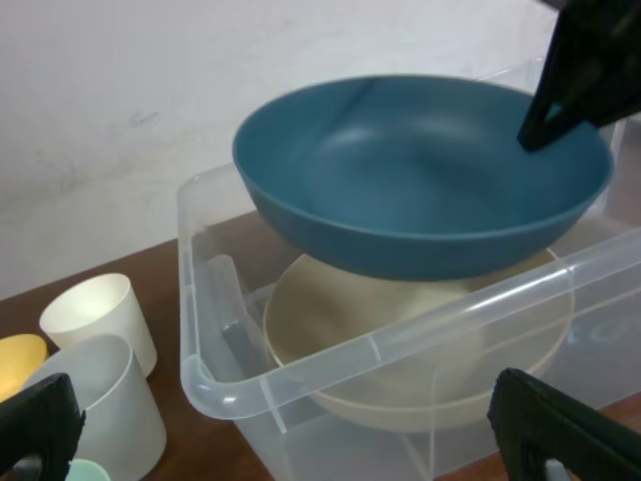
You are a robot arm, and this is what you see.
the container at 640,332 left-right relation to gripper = right
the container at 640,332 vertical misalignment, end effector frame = down 6.9 cm
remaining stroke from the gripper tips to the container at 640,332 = 11.0 cm
